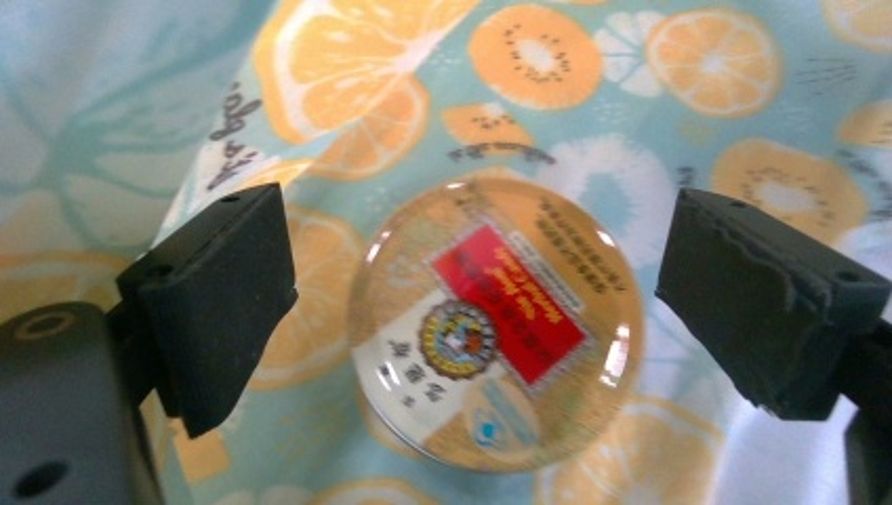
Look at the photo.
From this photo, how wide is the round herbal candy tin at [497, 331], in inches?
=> roughly 2.7 inches
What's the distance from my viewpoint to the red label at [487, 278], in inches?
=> roughly 4.3 inches
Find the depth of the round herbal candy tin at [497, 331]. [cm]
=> roughly 10.5 centimeters
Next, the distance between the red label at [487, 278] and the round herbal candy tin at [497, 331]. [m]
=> roughly 0.013 meters
